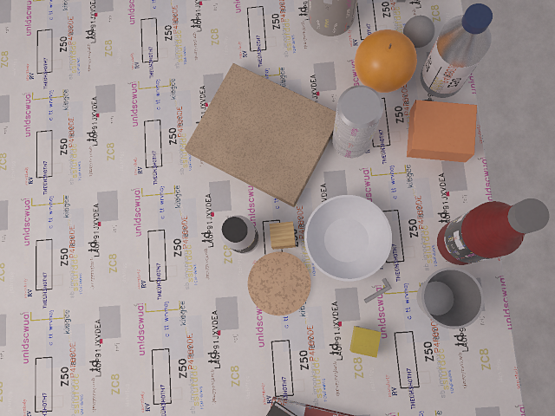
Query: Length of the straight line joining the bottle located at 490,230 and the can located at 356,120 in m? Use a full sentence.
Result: The distance of the bottle located at 490,230 from the can located at 356,120 is about 0.187 meters.
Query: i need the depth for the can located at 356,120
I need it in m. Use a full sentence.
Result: The can located at 356,120 is at a depth of 0.603 meters.
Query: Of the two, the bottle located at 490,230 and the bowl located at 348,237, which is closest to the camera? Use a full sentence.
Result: Of the two, the bottle located at 490,230 and the bowl located at 348,237, the one nearest the camera is the bottle.
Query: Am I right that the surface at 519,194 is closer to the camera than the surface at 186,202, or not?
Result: no
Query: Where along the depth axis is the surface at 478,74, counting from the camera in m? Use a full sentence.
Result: The surface at 478,74 is at a depth of 1.705 meters.
